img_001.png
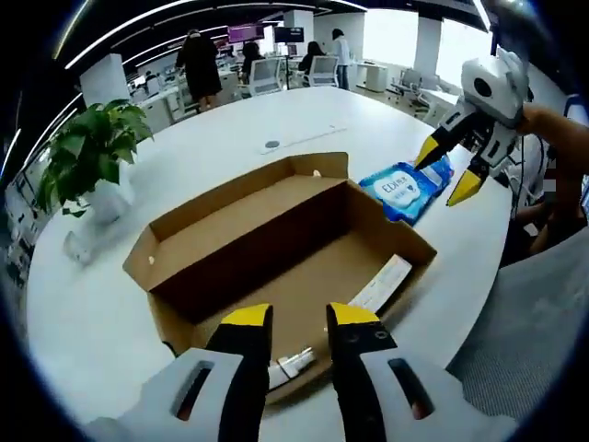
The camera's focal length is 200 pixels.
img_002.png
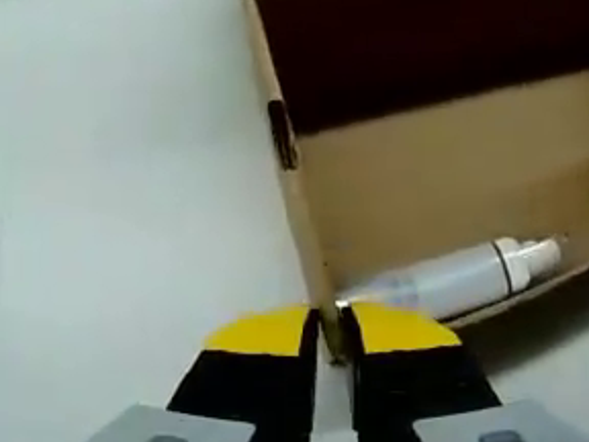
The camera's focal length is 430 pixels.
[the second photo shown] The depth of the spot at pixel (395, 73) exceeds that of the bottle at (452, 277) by 5.4 centimeters.
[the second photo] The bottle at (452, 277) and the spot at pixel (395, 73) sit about 12.6 centimeters from each other.
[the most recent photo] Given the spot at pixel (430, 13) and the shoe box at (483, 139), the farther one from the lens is the shoe box at (483, 139).
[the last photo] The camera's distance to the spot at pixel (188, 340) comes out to 21.2 centimeters.
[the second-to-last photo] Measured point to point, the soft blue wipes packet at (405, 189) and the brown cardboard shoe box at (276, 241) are 25.8 centimeters apart.
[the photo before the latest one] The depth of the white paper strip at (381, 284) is 18.8 centimeters.
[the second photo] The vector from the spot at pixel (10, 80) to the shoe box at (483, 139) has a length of 35.4 centimeters.
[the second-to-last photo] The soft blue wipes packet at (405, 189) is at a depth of 32.8 centimeters.
